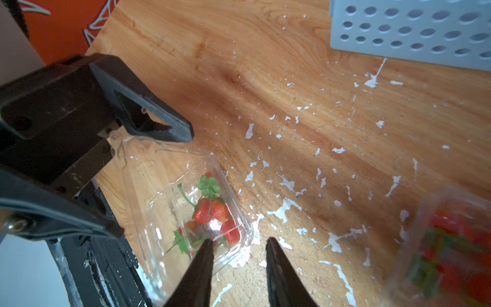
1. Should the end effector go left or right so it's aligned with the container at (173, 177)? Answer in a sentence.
For alignment with the container at (173, 177), the direction of travel is left.
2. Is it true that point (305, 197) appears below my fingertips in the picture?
No.
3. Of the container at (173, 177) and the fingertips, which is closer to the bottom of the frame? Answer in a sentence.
The fingertips are closer to the bottom edge than the container at (173, 177).
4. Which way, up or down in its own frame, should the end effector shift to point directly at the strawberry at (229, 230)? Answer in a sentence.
In the gripper frame, the vertical direction toward the strawberry at (229, 230) is down.
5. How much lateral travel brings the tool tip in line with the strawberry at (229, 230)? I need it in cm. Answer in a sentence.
The left/right gap between the gripper fingers and the strawberry at (229, 230) measures 1.5 cm left.
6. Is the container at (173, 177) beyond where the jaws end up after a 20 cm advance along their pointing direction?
no
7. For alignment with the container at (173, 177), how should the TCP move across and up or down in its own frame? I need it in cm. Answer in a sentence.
The sideways and vertical offset from the gripper's axis to the container at (173, 177) is 10.0 cm left and 5.5 cm down.
